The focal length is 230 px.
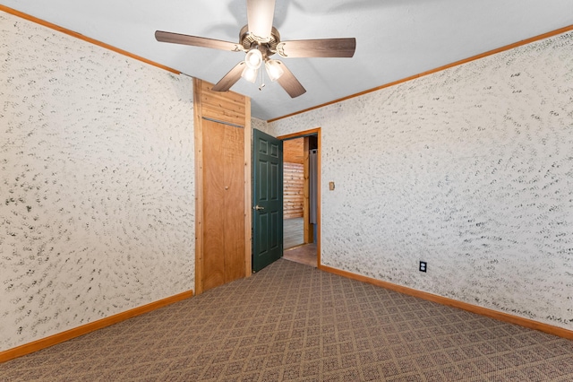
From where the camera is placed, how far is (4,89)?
1.55 meters

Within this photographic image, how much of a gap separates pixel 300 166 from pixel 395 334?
290 inches

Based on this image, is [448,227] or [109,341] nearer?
[109,341]

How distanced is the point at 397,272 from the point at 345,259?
2.21 feet

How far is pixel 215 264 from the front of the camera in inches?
109

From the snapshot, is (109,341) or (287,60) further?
(287,60)

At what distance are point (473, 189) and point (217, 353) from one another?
264 centimetres

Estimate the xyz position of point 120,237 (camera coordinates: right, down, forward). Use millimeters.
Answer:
(-1509, 419, 2045)

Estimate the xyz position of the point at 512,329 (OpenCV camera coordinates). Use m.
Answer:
(1.89, 1.16, 1.88)

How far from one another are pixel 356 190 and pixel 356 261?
937 mm

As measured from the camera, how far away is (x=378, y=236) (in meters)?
2.79

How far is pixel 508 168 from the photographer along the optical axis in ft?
6.54

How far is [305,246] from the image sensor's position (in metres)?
4.77

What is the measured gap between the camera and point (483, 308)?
2.11 m

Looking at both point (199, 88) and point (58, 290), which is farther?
point (199, 88)

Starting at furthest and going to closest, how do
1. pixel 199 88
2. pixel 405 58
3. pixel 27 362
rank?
pixel 199 88 → pixel 405 58 → pixel 27 362

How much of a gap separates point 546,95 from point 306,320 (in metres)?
2.77

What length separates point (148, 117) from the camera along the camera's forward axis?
2.21 metres

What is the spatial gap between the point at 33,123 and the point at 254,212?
226 centimetres

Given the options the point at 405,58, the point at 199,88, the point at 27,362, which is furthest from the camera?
the point at 199,88

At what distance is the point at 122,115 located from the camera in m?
2.05

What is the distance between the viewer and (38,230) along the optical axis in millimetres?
1662

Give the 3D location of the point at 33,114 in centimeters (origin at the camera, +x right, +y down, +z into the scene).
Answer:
(-185, -56, 165)
